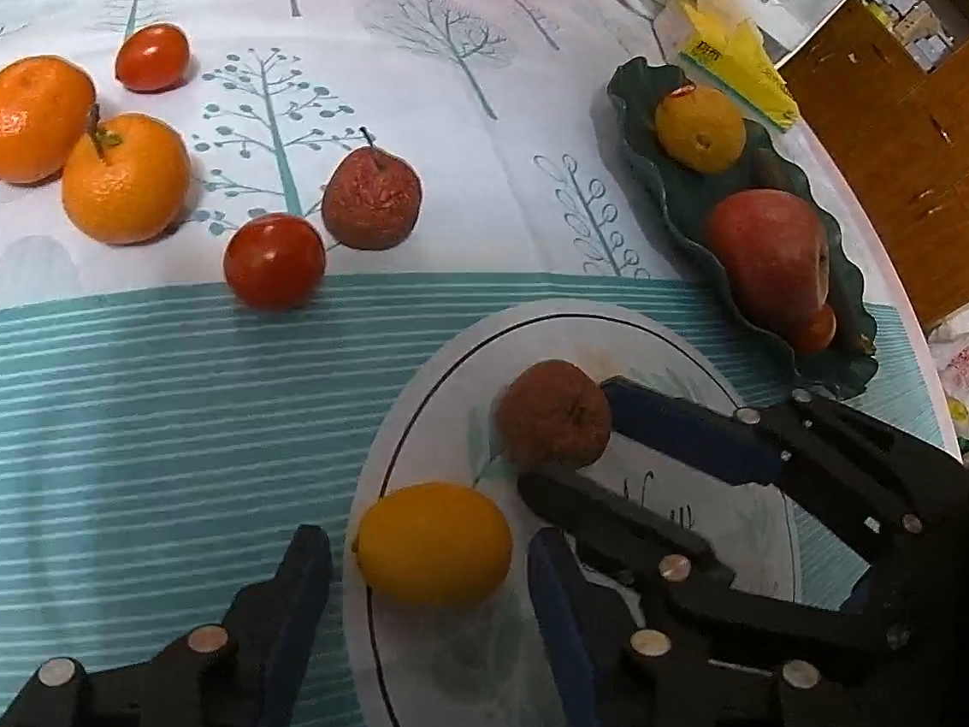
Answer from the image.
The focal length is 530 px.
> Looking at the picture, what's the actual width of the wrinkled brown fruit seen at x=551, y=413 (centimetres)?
About 3.2 cm
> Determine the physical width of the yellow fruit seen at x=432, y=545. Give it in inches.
About 1.4 in
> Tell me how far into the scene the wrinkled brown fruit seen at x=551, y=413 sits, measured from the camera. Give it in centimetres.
About 13.7 cm
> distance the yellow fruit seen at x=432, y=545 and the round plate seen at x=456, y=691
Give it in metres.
About 0.050 m
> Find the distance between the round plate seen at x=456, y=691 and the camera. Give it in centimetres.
About 12.7 cm
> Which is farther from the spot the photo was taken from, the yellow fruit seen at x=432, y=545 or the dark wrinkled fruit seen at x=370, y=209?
The dark wrinkled fruit
